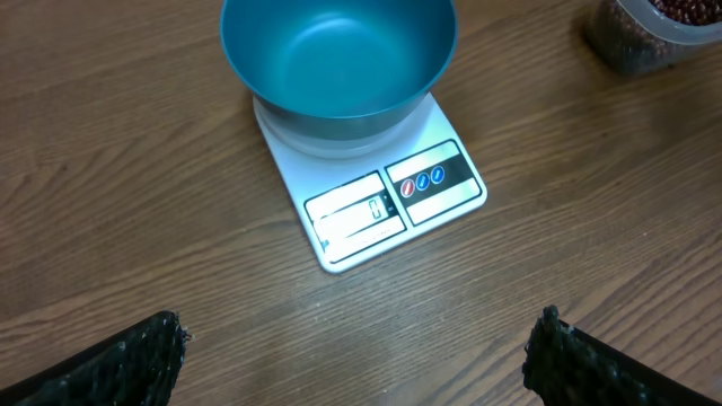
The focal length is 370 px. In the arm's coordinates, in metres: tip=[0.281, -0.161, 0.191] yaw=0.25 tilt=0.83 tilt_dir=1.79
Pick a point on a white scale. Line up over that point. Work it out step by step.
White scale: pixel (379, 186)
Spot straight below the gripper: (350, 343)
Offset right in the image ~ 0.021 m
Offset up in the image ~ 0.120 m
Image right, in the arm's axes = (cos(yaw), sin(yaw)) = (cos(0.25), sin(0.25)) = (0.969, 0.247)
Image up, in the arm's axes = (-sin(yaw), cos(yaw)) = (-0.247, 0.969)
Move = offset right * image right + offset up * image up = 0.021 * (0.969, 0.247) + 0.120 * (-0.247, 0.969) = (-0.009, 0.121) m
Target = tip + move = (0.281, -0.161) + (-0.009, 0.121) = (0.272, -0.040) m
Length of the move = sqrt((-0.009)**2 + 0.121**2) = 0.121 m
Already lined up (within 0.02 m)? 0.121 >= 0.02, so no
